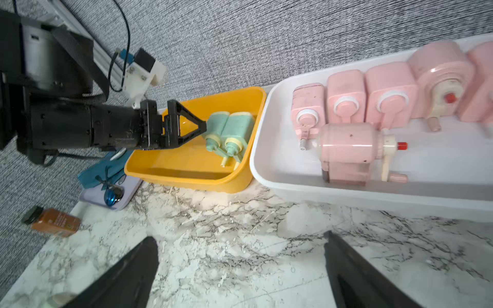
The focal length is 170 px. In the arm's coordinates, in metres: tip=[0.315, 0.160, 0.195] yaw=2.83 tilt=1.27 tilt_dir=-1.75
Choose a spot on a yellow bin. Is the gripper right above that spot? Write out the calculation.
Yellow bin: pixel (187, 167)
Going straight down, the gripper lands at: (300, 295)
Offset right in the image ≈ -0.235 m
Offset up in the image ≈ 0.264 m
Image right, in the arm's axes = (cos(yaw), sin(yaw)) = (cos(2.83), sin(2.83)) = (-0.952, 0.307)
Image up, in the arm's axes = (-sin(yaw), cos(yaw)) = (-0.307, -0.952)
Move = offset right × image right + offset up × image up = -0.235 × (-0.952, 0.307) + 0.264 × (-0.307, -0.952) = (0.143, -0.323) m
New position = tip + move = (0.315, 0.160) + (0.143, -0.323) = (0.458, -0.163) m
Distance to move = √(0.143² + (-0.323)²) = 0.353 m
Lined up (within 0.02 m)? 0.353 ≥ 0.02, so no
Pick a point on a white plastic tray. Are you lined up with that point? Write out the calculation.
White plastic tray: pixel (444, 161)
Going straight down, the gripper lands at: (300, 295)
Offset right in the image ≈ 0.223 m
Offset up in the image ≈ 0.124 m
Image right, in the arm's axes = (cos(yaw), sin(yaw)) = (cos(2.83), sin(2.83)) = (-0.952, 0.307)
Image up, in the arm's axes = (-sin(yaw), cos(yaw)) = (-0.307, -0.952)
Move = offset right × image right + offset up × image up = 0.223 × (-0.952, 0.307) + 0.124 × (-0.307, -0.952) = (-0.250, -0.050) m
New position = tip + move = (0.315, 0.160) + (-0.250, -0.050) = (0.065, 0.110) m
Distance to move = √((-0.250)² + (-0.050)²) = 0.255 m
Lined up (within 0.02 m)? 0.255 ≥ 0.02, so no
